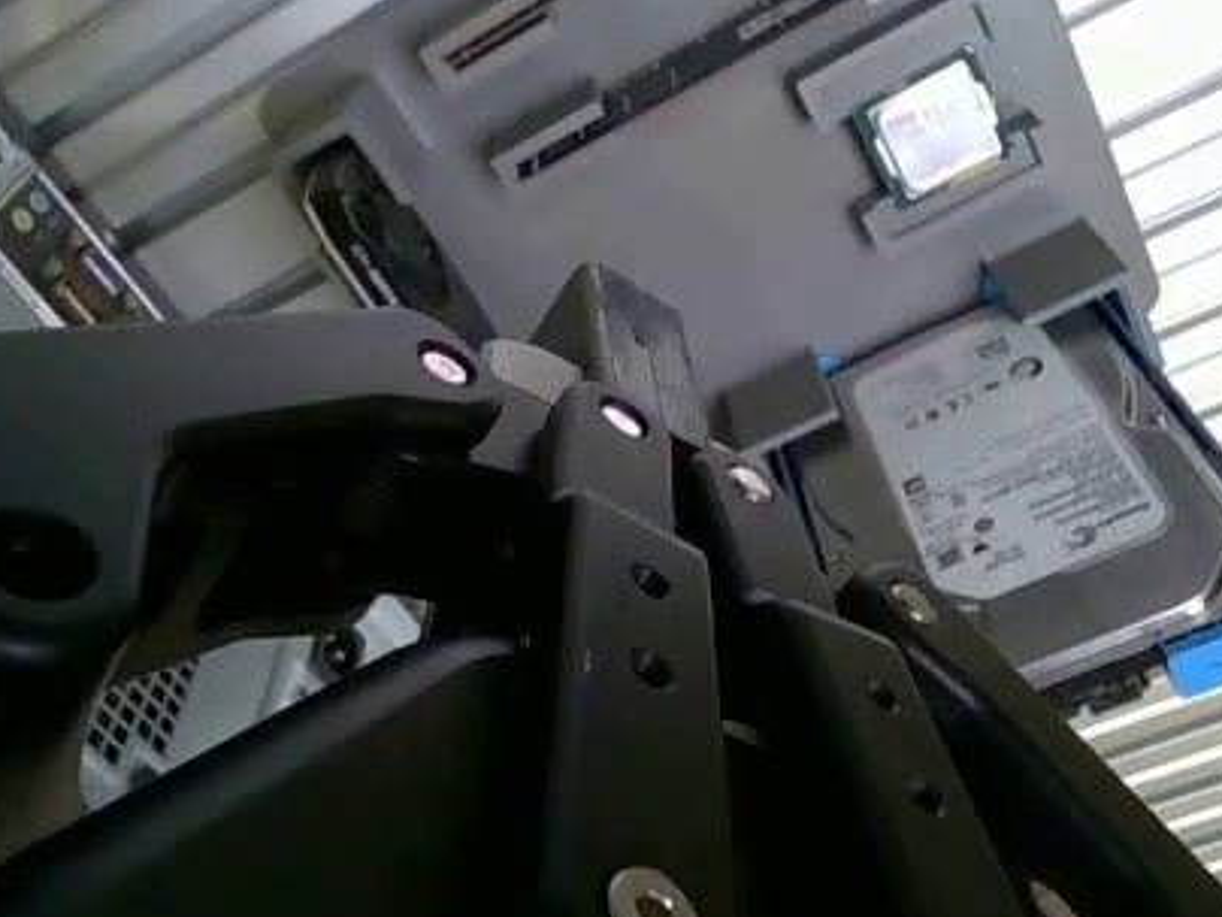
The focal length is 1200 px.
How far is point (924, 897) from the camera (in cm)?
7.2
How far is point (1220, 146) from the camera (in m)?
0.37
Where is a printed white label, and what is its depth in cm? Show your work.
Pixel: (1023, 485)
Endpoints: (901, 506), (1102, 406)
Apparent span = sqrt((1102 - 901)^2 + (506 - 406)^2) = 225 px
Physical span: about 6.0 cm
Depth = focal length * physical span / apparent span = 1200 * 6.0 / 225 = 32.0 cm
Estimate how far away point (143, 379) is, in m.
0.09
